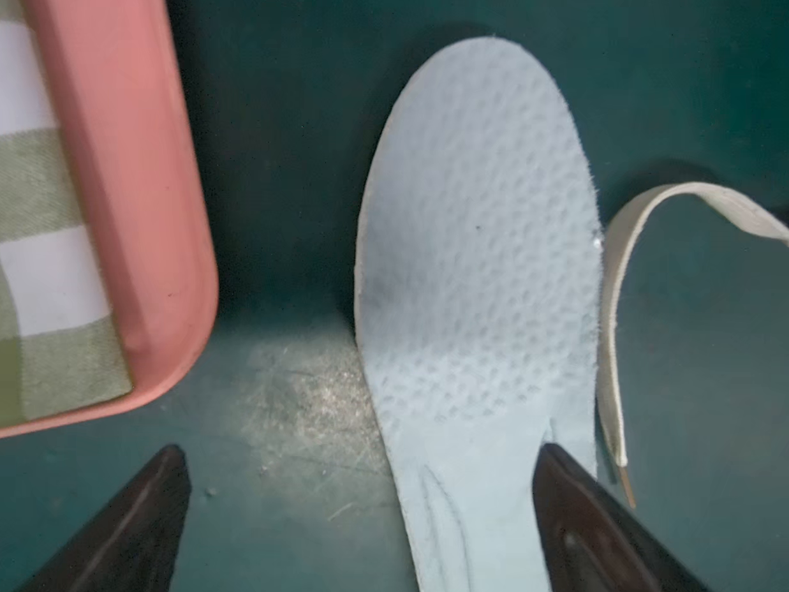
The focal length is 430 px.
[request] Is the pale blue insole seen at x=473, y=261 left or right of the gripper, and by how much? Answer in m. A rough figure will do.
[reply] right: 0.04
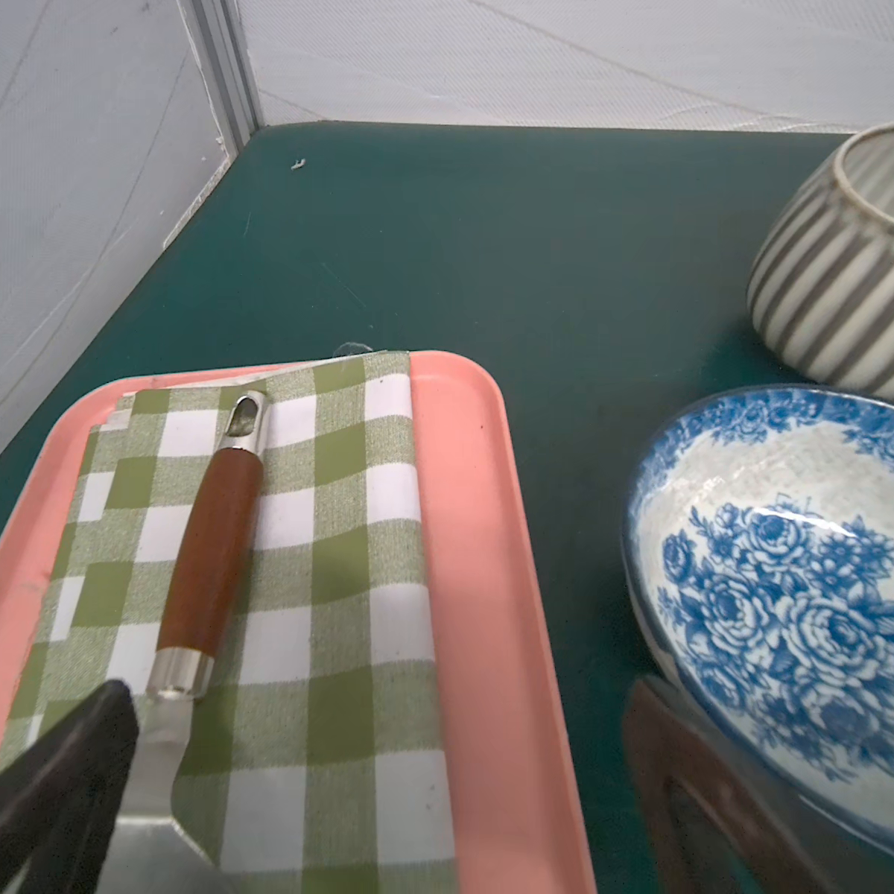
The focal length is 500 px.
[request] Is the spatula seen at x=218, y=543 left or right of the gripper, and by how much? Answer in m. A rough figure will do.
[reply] left: 0.06
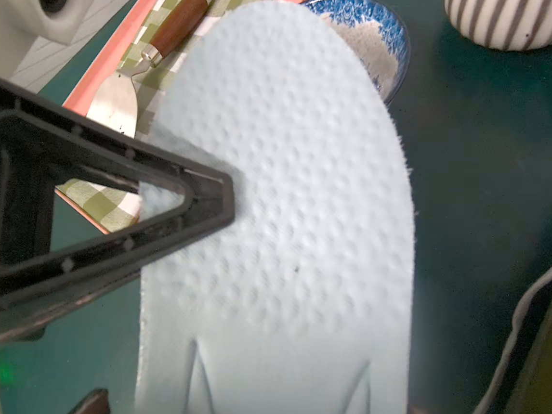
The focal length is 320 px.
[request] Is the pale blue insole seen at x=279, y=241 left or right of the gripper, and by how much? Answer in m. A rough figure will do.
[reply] right: 0.01
